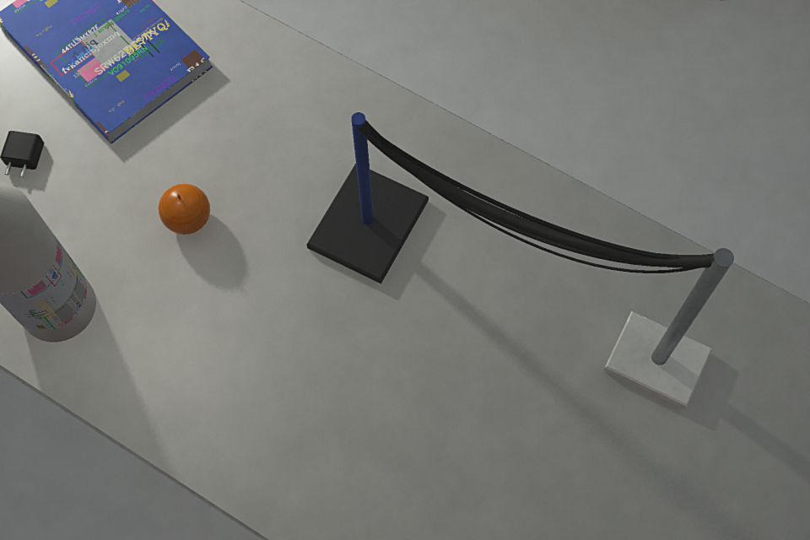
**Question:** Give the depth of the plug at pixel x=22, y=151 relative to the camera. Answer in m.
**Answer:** approximately 1.35 m

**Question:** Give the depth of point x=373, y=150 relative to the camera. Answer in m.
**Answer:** approximately 1.38 m

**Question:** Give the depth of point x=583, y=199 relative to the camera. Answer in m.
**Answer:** approximately 1.35 m

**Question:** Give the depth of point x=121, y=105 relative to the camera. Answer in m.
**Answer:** approximately 1.38 m

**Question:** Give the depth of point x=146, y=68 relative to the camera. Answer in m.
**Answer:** approximately 1.40 m

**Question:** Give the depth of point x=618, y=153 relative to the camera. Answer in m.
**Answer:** approximately 2.08 m

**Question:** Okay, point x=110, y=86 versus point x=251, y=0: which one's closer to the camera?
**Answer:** point x=110, y=86

